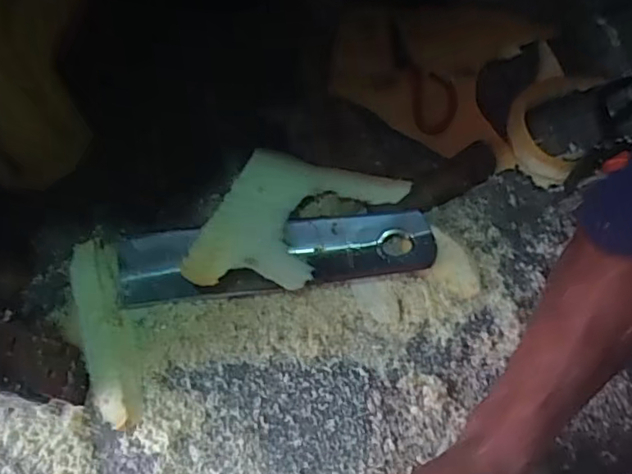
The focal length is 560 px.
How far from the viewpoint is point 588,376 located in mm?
363

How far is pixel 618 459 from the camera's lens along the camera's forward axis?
46.3 centimetres

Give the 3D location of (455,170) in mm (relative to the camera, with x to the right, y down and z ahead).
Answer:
(145, -69, 580)

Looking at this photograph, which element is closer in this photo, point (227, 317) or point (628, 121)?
point (227, 317)

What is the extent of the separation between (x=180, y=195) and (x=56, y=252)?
0.139 metres

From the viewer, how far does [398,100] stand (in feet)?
2.032

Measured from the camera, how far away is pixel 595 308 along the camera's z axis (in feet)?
1.174

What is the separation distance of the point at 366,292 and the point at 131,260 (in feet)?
0.764

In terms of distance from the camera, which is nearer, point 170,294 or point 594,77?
point 170,294

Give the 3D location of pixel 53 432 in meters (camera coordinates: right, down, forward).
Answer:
(-0.233, 0.174, 0.499)

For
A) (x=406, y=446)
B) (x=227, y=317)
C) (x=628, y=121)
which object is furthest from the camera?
(x=628, y=121)

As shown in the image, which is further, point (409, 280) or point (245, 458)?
point (409, 280)

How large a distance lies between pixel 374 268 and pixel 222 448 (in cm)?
21.2

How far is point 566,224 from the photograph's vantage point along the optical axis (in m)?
0.563

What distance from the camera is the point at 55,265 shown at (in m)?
0.575

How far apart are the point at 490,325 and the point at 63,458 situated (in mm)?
400

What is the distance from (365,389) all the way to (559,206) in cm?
27.6

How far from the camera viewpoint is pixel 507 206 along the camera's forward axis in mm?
578

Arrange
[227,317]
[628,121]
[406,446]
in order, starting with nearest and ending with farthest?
[406,446]
[227,317]
[628,121]

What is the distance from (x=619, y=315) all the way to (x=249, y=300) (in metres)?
0.318

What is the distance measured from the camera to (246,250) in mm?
527

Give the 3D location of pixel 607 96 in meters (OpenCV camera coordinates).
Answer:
(0.327, -0.158, 0.622)

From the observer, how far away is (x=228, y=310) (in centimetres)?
53.8
